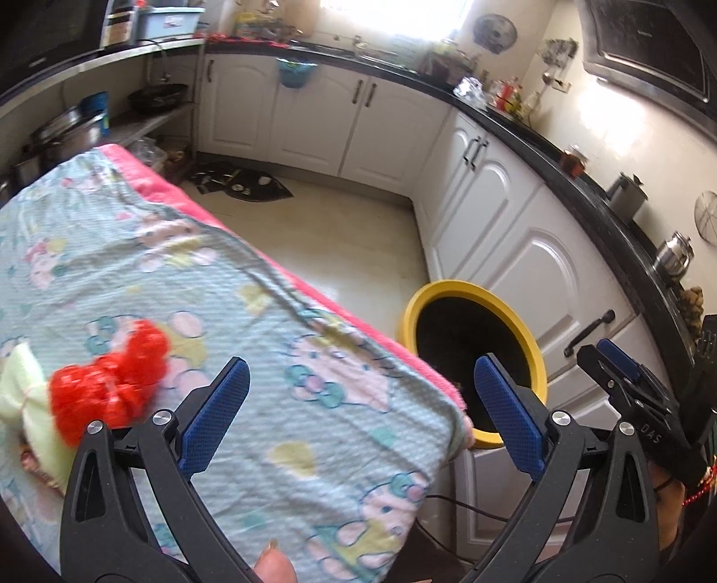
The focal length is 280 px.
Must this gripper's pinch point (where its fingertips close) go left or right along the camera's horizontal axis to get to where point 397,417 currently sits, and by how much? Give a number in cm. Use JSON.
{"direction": "right", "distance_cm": 3.3}

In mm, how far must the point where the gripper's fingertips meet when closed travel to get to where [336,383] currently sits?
104

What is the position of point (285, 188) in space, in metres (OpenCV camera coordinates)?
(-0.384, -0.514, 1.358)

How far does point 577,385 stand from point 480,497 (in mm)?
364

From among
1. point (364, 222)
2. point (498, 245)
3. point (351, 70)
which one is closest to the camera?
point (498, 245)

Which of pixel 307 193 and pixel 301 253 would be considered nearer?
pixel 301 253

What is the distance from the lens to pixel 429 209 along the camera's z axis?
1197 millimetres

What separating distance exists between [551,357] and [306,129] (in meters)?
1.340

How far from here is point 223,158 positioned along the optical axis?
50.48 inches

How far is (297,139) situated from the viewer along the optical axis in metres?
1.230

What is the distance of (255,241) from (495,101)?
1402mm

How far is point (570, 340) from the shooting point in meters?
0.387

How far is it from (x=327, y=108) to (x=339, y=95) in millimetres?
85

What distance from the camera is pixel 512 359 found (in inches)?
16.58

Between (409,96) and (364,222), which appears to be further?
(364,222)

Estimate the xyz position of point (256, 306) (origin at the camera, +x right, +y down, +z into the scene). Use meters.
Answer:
(-0.095, 0.019, 0.246)

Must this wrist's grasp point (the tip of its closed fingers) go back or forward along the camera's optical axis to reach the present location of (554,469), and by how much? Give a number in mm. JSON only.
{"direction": "back", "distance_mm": 86}

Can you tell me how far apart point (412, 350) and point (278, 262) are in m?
0.820

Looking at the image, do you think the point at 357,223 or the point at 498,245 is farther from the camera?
the point at 357,223

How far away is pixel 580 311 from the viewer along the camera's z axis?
37.7 cm

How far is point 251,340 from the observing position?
0.730 feet

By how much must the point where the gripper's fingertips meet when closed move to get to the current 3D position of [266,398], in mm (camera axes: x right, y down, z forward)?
(-71, 53, 64)

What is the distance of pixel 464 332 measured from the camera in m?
0.482

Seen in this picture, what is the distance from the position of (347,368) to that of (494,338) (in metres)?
0.339

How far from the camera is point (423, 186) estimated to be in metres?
1.304

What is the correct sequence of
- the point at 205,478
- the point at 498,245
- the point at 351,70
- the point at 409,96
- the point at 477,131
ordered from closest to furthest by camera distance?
1. the point at 205,478
2. the point at 498,245
3. the point at 477,131
4. the point at 351,70
5. the point at 409,96

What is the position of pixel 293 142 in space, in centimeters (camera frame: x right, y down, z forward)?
(-32.9, -72.6, 124.5)
